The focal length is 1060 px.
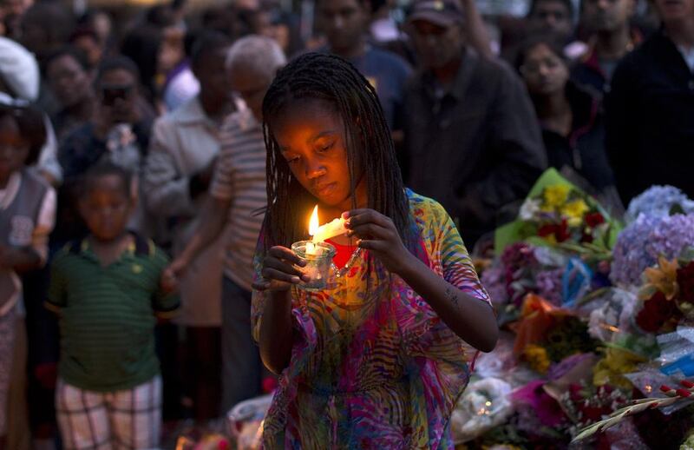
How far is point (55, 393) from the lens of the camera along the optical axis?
5.99 m

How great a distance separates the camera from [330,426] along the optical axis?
2742mm

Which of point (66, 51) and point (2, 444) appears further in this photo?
point (66, 51)

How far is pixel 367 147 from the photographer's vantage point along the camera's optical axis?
271 centimetres

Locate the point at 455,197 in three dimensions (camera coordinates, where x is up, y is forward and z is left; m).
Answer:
(0.13, 5.23, -0.54)

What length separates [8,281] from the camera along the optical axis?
5.61 meters

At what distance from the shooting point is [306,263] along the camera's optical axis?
2.44 metres

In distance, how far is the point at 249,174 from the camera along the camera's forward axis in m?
5.31

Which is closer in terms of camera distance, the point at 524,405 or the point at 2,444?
the point at 524,405

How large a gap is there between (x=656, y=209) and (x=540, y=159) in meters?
1.13

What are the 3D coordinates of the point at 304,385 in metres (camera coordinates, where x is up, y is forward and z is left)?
(-0.43, 2.83, 0.11)

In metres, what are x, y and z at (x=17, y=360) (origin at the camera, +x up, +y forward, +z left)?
(-0.72, 5.68, 1.76)

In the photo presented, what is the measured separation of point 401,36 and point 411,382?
5545 mm

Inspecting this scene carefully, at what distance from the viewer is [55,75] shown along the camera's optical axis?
7.32 m

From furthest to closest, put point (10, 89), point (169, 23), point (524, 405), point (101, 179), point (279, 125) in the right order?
point (169, 23)
point (10, 89)
point (101, 179)
point (524, 405)
point (279, 125)

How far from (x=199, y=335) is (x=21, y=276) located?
107cm

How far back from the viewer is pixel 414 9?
5.59 m

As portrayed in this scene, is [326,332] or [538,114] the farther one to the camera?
[538,114]

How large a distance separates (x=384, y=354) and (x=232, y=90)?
149 inches

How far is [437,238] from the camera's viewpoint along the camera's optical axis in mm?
2732

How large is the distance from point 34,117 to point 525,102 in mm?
2624

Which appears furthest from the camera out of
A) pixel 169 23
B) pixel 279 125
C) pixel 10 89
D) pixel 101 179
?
pixel 169 23

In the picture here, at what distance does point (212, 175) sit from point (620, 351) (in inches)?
118
